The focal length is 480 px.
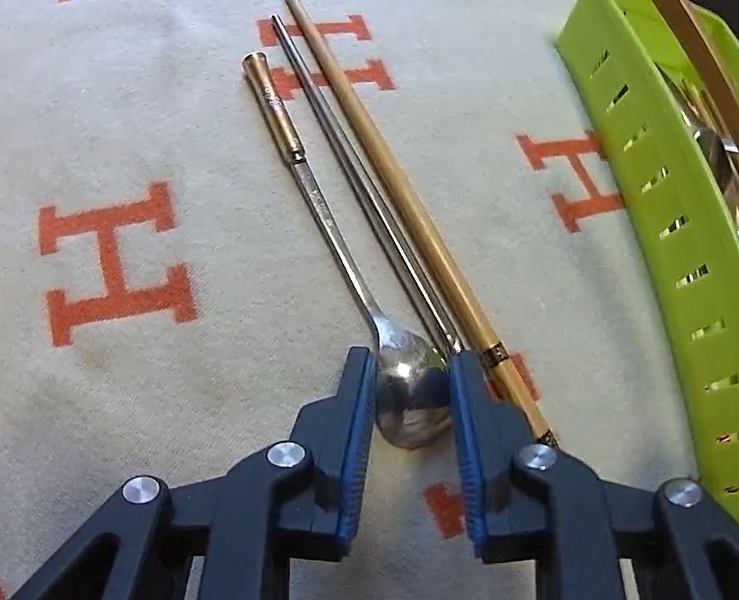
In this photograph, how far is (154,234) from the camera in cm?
13.2

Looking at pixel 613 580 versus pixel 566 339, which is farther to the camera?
pixel 566 339

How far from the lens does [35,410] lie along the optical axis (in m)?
0.11

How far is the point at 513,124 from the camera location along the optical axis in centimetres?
17.8

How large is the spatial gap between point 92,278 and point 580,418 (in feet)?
0.51

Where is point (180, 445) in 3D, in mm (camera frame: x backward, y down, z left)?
(-117, 39, 50)

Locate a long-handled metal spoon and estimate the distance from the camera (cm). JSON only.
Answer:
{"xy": [342, 243], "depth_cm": 14.2}

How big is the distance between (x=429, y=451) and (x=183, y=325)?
76mm

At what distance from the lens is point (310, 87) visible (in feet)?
0.52

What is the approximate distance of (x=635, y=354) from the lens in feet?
0.51

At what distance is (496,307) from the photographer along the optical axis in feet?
0.49

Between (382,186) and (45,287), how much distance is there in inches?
4.41

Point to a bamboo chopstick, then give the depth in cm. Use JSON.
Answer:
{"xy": [404, 204], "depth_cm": 15.0}

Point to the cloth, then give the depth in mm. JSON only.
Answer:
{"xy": [115, 134], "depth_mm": 138}

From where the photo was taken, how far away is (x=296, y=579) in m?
0.11

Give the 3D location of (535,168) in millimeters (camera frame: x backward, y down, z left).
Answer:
(-172, -50, -64)

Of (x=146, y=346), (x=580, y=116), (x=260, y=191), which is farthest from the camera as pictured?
(x=580, y=116)

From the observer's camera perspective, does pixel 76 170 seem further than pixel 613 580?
Yes

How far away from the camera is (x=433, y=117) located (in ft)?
0.56

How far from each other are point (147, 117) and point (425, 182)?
99 mm

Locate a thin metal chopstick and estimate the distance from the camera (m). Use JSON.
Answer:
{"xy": [365, 204], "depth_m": 0.150}
